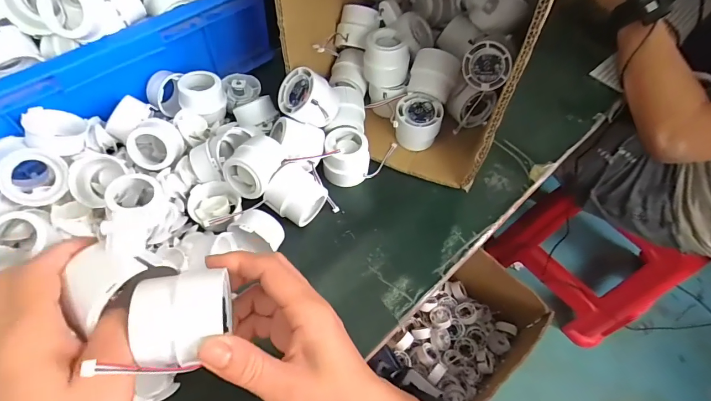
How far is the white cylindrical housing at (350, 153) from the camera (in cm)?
44.8
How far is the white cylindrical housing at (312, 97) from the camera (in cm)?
43.5
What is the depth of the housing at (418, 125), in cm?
46.3
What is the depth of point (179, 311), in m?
0.203
